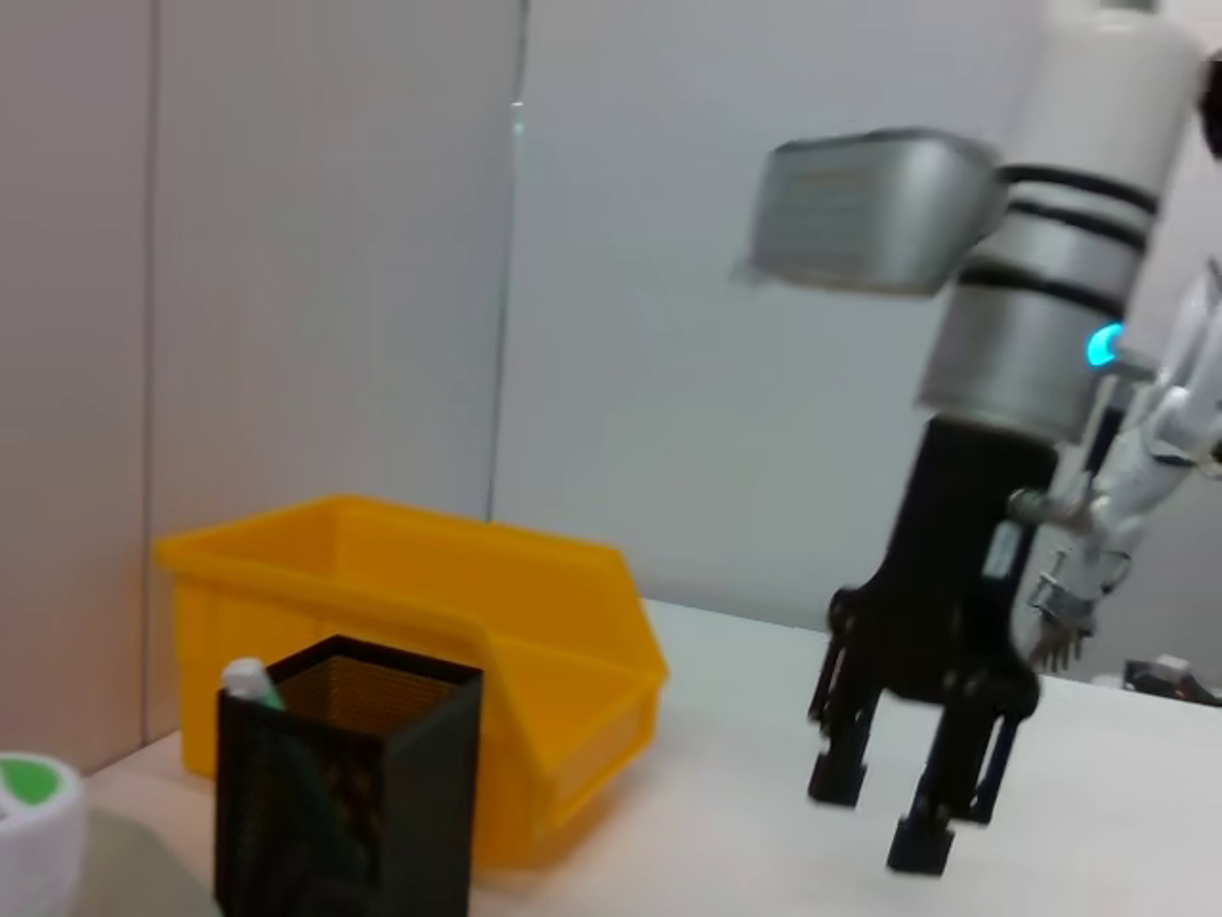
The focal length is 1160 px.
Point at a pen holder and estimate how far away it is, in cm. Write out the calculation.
Position in the image: (346, 791)
Edges: (217, 775), (477, 779)
Apparent size = √((477 − 217)² + (779 − 775)²) = 260 px
Actual size ≈ 9.7 cm
Depth = focal length × actual size ÷ apparent size = 1160 × 9.7 ÷ 260 = 43.3 cm
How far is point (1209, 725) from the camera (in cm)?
75.0
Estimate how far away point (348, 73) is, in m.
0.687
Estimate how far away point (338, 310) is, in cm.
71.3
